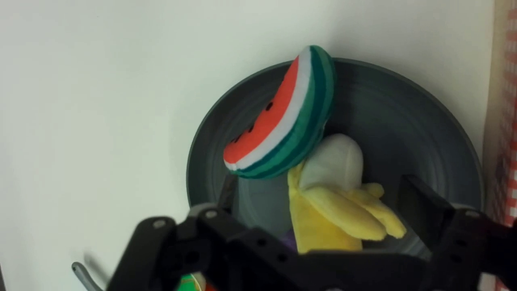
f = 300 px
### Judging by the photo, is the gray plate at (406,131) more to the left or more to the right than the watermelon plushie at (275,144)? Answer in JSON.
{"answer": "right"}

### Is the watermelon plushie at (275,144) more than 1 inch in width? Answer in JSON.
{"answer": true}

### I need the image direction: is the gray plate at (406,131) up or down from the banana plushie at (340,213) in this shot? Answer in JSON.
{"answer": "up"}

